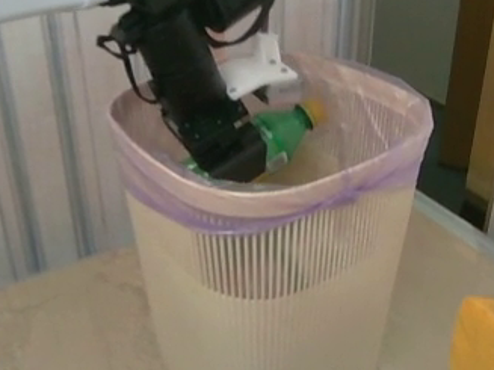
Looking down the gripper's axis, the fingertips are behind the bin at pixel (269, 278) by 0.28 metres.
To be in line with the bin, the fingertips should slide 0.04 metres right.
